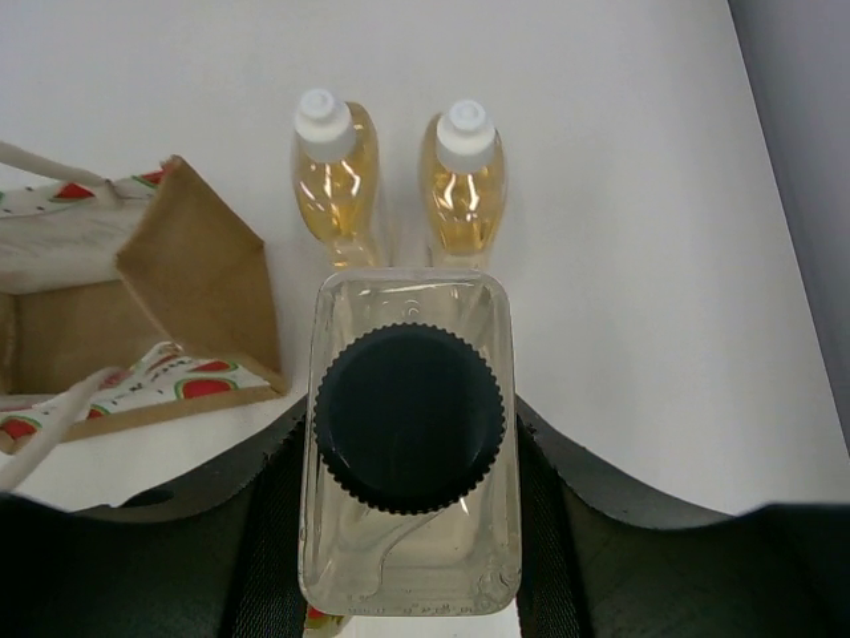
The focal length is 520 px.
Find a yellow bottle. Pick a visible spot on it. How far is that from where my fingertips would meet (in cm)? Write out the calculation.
Where the fingertips would meet: pixel (411, 394), depth ≈ 14.9 cm
Yellow bottle: pixel (461, 162), depth ≈ 27.1 cm
Ahead = object depth - fingertip depth = 27.1 - 14.9 = 12.2 cm
Right of the fingertips ≈ 2.3 cm
Down from the fingertips ≈ -10.4 cm
Distance = √(ahead² + right² + down²) = √(12.2² + 2.3² + (-10.4)²) = 16.2 cm
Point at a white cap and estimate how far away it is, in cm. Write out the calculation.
Position in the image: (326, 133)
Edge pixels: (325, 91), (325, 162)
Span in the image = 162 - 91 = 71 px
Actual span ≈ 3.6 cm
Depth = focal length × actual span / span in the image = 520 × 3.6 / 71 = 26.4 cm
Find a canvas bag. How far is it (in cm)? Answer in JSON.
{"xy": [134, 273], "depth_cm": 28.2}
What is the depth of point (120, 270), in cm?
27.4
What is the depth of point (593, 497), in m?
0.074
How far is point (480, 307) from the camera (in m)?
0.119
